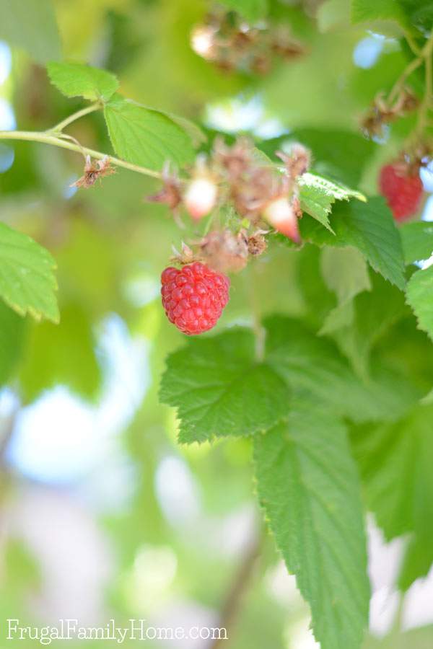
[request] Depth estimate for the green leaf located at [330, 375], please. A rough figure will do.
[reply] 38 centimeters.
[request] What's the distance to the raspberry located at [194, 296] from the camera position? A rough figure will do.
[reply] 31 centimeters.
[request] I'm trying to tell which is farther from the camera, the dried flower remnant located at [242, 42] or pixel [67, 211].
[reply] Pixel [67, 211].
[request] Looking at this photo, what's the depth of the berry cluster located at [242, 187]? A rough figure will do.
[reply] 27 centimeters.
